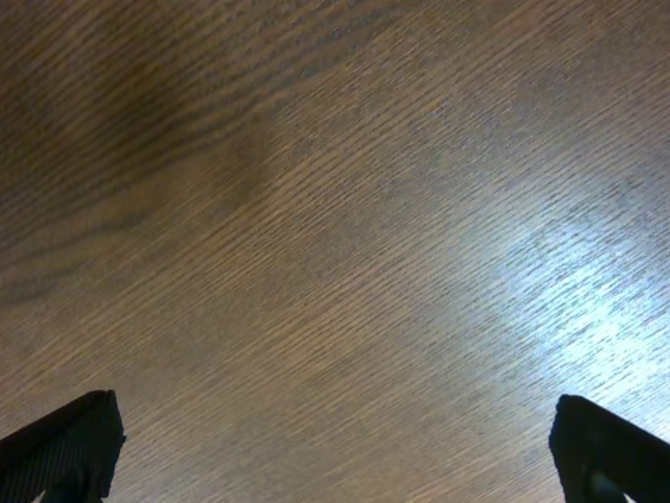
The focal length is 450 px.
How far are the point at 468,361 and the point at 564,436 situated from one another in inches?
4.51

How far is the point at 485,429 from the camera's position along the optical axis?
21.4 cm

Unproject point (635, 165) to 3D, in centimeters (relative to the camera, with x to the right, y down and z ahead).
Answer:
(12.2, -3.5, 18.2)

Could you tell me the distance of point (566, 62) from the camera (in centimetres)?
17.1

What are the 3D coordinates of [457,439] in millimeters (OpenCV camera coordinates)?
(58, 89, 215)

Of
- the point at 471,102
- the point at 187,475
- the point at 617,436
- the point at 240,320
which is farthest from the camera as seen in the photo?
the point at 187,475

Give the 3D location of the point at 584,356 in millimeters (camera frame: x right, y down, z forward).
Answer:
(113, 48, 205)

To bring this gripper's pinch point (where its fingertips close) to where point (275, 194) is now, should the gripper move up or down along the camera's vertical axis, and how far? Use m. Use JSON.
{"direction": "up", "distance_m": 0.057}

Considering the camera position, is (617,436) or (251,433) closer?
(617,436)

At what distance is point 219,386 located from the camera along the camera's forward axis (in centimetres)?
20.3

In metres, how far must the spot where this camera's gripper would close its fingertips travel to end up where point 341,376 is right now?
0.111

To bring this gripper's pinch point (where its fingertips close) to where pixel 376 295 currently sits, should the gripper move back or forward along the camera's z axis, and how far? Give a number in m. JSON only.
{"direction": "forward", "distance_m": 0.099}

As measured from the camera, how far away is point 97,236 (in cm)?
18.3

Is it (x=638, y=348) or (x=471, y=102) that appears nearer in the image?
(x=471, y=102)

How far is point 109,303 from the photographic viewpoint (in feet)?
0.625

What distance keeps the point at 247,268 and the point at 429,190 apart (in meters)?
0.081

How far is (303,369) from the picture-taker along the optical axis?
0.662 ft

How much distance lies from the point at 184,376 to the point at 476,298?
0.435ft

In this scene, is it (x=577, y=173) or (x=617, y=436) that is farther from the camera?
(x=577, y=173)

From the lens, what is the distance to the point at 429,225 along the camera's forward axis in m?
0.186

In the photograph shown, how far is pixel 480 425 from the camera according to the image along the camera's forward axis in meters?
0.213

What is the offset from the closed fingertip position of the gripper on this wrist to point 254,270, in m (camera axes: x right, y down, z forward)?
(-0.033, -0.027, 0.094)

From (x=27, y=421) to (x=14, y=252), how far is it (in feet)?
0.265

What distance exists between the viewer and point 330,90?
0.560 ft

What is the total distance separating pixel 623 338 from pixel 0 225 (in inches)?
10.63

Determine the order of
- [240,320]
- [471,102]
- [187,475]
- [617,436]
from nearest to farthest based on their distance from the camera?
[617,436] < [471,102] < [240,320] < [187,475]
